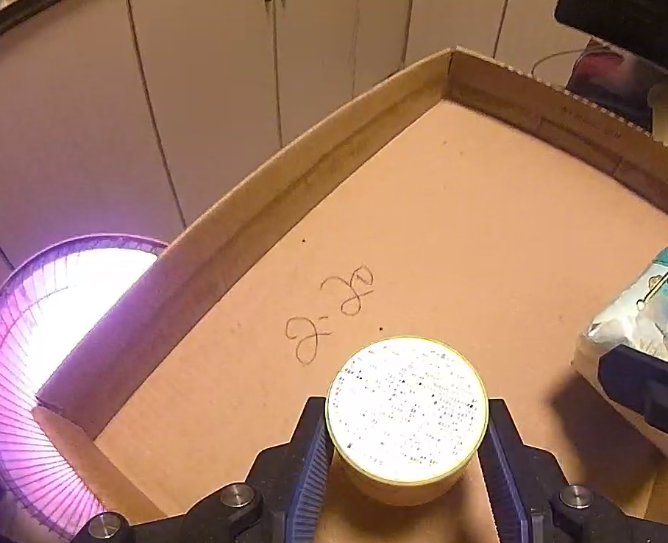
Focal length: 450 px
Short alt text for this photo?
Gripper holding a round tub over cardboard

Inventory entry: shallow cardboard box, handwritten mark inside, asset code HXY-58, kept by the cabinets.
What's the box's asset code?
HXY-58

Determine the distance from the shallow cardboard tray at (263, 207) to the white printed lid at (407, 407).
11.0 centimetres

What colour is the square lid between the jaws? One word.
It's round.

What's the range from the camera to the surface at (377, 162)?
23.7 centimetres

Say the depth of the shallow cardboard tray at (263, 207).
18.5 centimetres

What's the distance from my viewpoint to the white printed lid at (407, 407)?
10.4 centimetres

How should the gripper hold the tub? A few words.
Gently, by its sides, kept upright

